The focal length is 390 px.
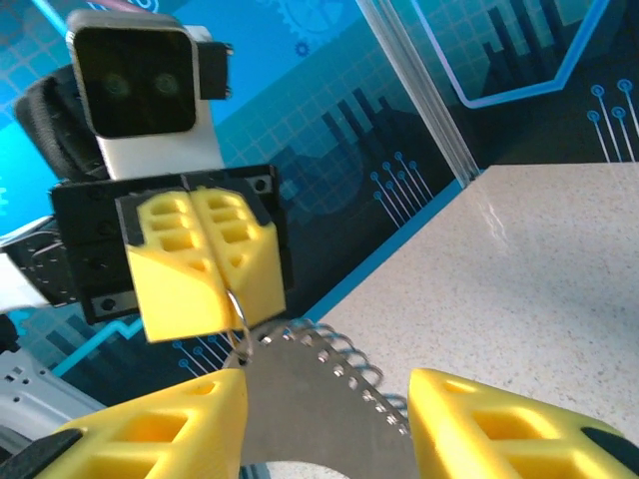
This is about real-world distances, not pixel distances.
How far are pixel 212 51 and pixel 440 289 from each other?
0.543 metres

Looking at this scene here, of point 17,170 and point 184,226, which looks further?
point 17,170

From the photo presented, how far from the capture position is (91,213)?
161mm

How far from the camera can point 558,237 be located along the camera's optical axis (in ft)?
1.829

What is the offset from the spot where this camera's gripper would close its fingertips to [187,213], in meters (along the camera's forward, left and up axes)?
(0.052, 0.051, 0.046)

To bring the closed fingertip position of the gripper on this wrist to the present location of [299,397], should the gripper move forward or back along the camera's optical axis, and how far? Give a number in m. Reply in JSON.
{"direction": "forward", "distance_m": 0.048}

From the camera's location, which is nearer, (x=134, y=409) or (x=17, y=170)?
(x=134, y=409)

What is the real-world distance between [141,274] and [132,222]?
25mm

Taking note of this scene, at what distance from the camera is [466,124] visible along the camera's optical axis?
836mm

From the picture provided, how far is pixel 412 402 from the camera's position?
89 mm

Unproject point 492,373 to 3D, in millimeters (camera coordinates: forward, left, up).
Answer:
(448, -198, -150)

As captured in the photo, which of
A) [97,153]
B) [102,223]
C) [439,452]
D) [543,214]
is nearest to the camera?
[439,452]

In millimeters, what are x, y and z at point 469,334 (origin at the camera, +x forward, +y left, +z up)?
(514, -196, -121)

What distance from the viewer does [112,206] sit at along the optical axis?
0.164m

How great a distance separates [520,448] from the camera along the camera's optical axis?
2.29 inches

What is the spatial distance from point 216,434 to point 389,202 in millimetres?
840

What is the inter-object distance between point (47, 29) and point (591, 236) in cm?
87.2

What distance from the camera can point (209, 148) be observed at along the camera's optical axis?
0.593 ft

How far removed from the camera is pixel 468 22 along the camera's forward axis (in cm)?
66.2

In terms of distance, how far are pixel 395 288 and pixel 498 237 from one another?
0.633 ft

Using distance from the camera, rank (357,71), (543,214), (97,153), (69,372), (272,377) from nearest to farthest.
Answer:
(272,377), (97,153), (543,214), (69,372), (357,71)

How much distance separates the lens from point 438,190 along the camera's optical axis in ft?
3.016

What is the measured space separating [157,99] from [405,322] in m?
0.529

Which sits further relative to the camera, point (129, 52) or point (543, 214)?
point (543, 214)

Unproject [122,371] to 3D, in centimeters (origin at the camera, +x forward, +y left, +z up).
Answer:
(74.1, 38.0, -24.5)

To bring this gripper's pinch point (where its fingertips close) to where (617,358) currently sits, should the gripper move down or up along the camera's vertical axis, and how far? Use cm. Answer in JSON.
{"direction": "down", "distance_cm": 7.8}

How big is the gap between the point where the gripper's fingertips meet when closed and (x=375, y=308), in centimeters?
61.0
